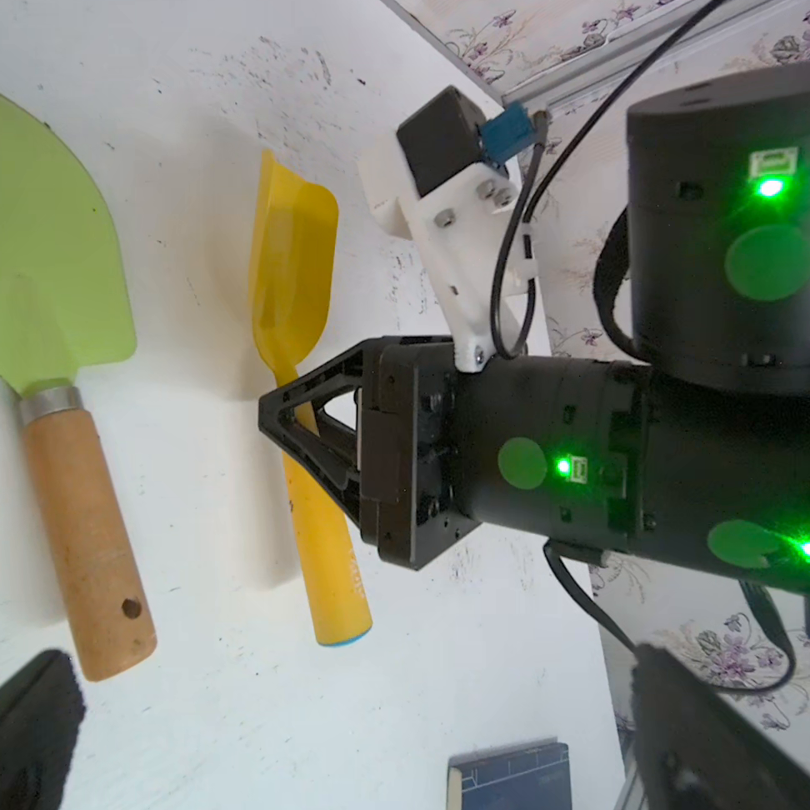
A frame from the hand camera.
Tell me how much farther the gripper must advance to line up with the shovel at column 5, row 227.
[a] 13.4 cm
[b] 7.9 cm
[a]
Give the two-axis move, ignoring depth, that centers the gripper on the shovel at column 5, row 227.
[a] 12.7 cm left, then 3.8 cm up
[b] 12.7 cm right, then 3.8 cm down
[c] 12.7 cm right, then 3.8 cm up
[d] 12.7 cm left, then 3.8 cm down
[a]
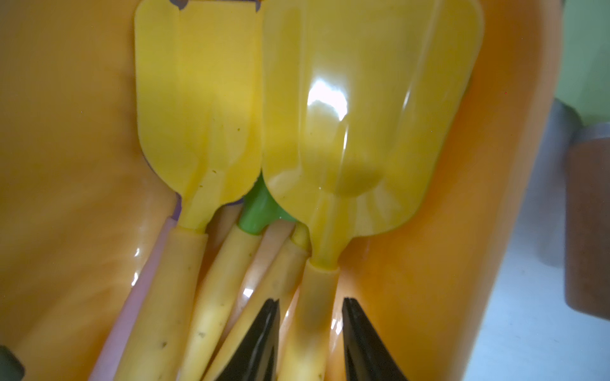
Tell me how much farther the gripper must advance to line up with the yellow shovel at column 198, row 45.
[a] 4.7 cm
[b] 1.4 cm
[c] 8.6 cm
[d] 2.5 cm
[a]
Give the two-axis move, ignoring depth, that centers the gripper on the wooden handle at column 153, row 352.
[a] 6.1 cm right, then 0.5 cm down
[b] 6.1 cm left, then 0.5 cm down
[b]
